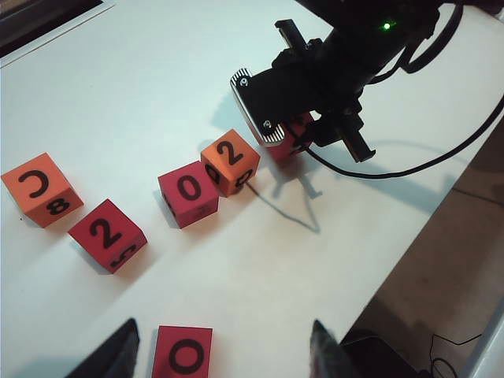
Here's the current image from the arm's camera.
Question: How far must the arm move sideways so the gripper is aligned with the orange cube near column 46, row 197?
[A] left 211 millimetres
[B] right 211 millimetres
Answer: A

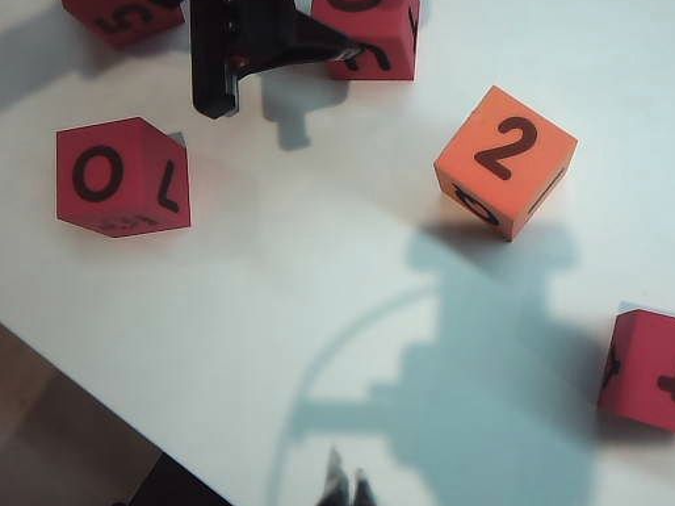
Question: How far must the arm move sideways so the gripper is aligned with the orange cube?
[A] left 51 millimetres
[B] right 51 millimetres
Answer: B

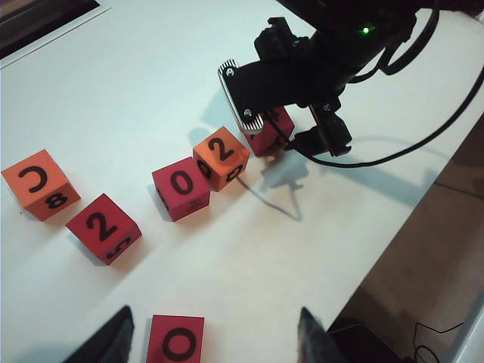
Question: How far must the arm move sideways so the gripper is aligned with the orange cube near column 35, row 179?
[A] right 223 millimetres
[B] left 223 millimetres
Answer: B

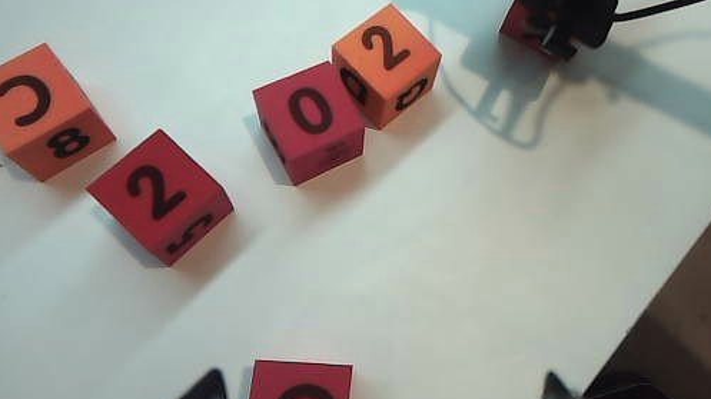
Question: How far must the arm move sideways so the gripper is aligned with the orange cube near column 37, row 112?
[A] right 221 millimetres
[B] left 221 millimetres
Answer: B

